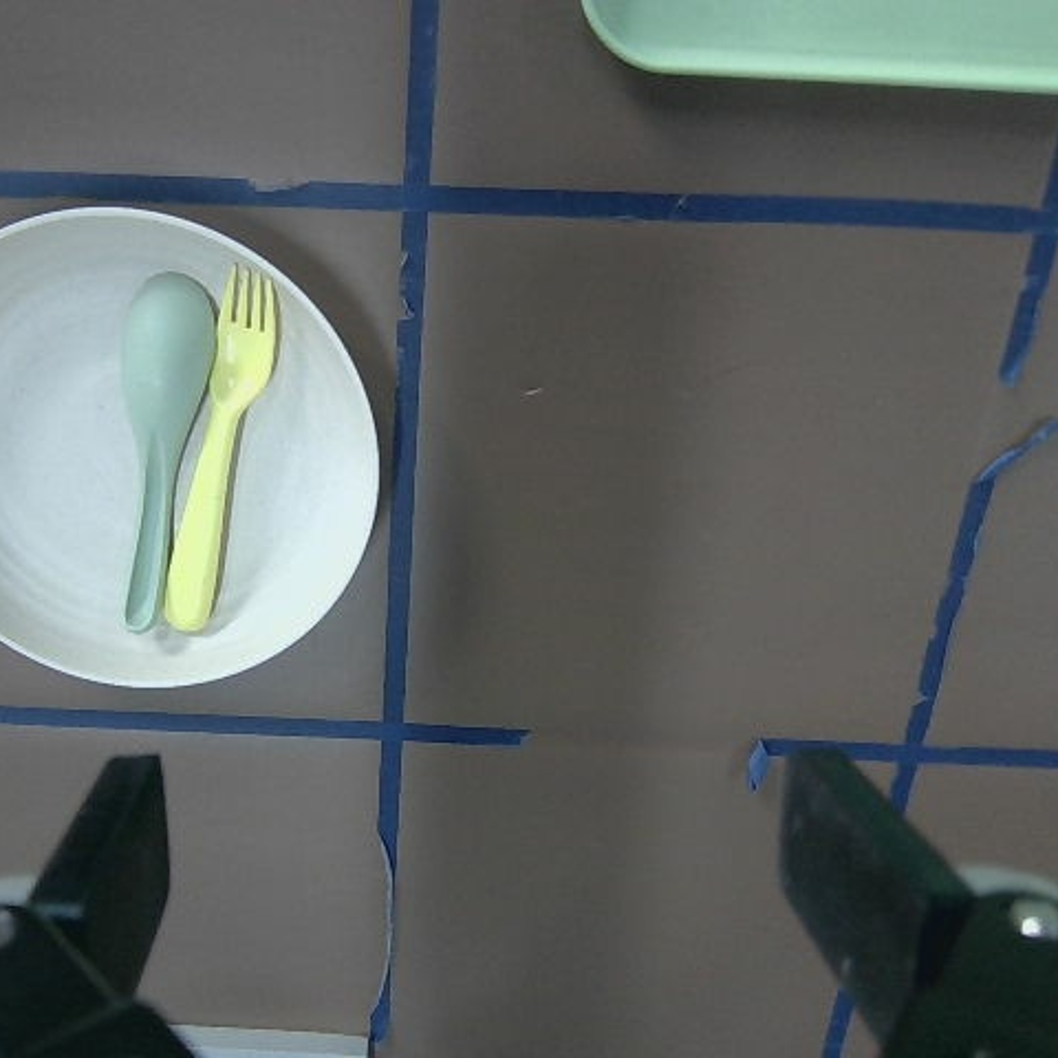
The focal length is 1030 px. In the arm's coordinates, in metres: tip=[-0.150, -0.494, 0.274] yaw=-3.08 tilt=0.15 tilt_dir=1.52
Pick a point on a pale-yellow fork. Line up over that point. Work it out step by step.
Pale-yellow fork: at (217, 474)
Where the gripper would land: (451, 386)
Gap right in the image ≈ -0.095 m
Gap up in the image ≈ -0.033 m
Image right, in the arm's axes = (cos(yaw), sin(yaw)) = (cos(-3.08), sin(-3.08)) = (-0.998, -0.062)
Image up, in the arm's axes = (-sin(yaw), cos(yaw)) = (0.062, -0.998)
Move = gap right × image right + gap up × image up = -0.095 × (-0.998, -0.062) + (-0.033) × (0.062, -0.998) = (0.093, 0.039) m
New position = tip + move = (-0.150, -0.494) + (0.093, 0.039) = (-0.057, -0.455) m
Distance to move = √(0.093² + 0.039²) = 0.101 m
Lined up to begin with (within 0.02 m)? 0.101 ≥ 0.02, so no
